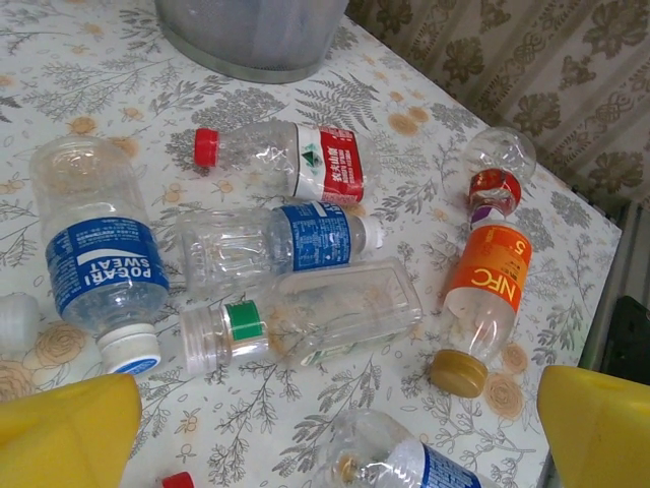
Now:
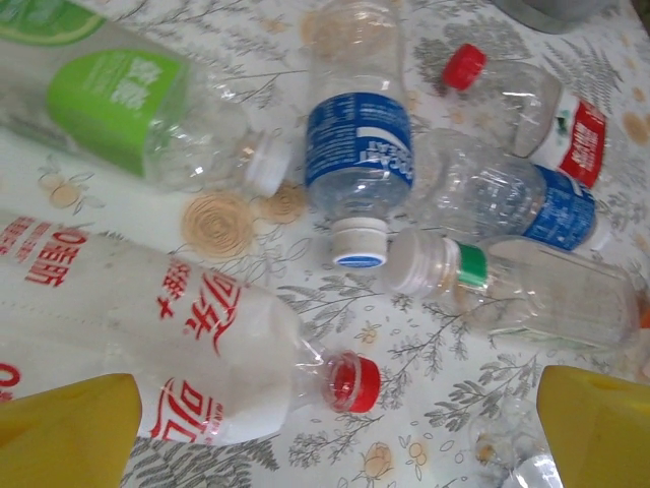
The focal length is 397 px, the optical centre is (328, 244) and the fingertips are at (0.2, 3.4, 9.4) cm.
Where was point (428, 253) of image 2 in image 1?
[196, 331]
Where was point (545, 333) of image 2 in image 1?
[341, 346]
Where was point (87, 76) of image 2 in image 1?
out of view
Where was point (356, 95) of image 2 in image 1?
[69, 229]
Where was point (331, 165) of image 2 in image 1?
[65, 299]
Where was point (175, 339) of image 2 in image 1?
out of view
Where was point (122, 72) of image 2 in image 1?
out of view
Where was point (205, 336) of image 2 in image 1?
out of view
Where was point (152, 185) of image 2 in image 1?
out of view
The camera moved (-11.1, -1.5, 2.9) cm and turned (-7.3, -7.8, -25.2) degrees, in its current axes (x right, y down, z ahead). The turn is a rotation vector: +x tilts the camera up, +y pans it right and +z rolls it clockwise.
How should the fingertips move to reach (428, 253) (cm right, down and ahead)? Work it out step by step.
Same point in image 1: (196, 331)
Lens distortion: small
Corrected for the turn = (196, 331) rotated by (7.3, 7.8, 25.2) degrees = (241, 229)
Parallax in x = 241 - 428 = -187 px
Pixels from centre = 241 - 328 = -87 px
Depth = (focal length × move right - pixels from centre × move ahead) / parallax = (397 × (-11.1) - (-87) × 2.9) / (-187) = (-4406.7 - (-252.3)) / (-187) = -4154.4 / (-187) = 22.2 cm
Right of the camera = (x - centre x) × depth / focal length = (428 - 328) × 22.2 / 397 = 5.6 cm
Down from the camera = (y - centre y) × depth / focal length = (253 - 244) × 22.2 / 397 = 0.5 cm
Offset = (right, down, depth) - fingertips = (5.6, 0.5, 22.2) - (0.2, 3.4, 9.4) = (5.4, -2.9, 12.8) cm
Between the fingers? no
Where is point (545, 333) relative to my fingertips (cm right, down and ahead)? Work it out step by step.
Same point in image 1: (341, 346)
Lens distortion: small
Corrected for the turn = (341, 346) rotated by (7.3, 7.8, 25.2) degrees = (360, 303)
Parallax in x = 360 - 545 = -185 px
Pixels from centre = 360 - 328 = 32 px
Depth = (focal length × move right - pixels from centre × move ahead) / parallax = (397 × (-11.1) - 32 × 2.9) / (-185) = (-4406.7 - 92.8) / (-185) = -4499.5 / (-185) = 24.3 cm
Right of the camera ≈ 13.5 cm
Down from the camera ≈ 5.5 cm
Offset = (right, down, depth) - fingertips = (13.5, 5.5, 24.3) - (0.2, 3.4, 9.4) = (13.3, 2.1, 14.9) cm
Between the fingers? no
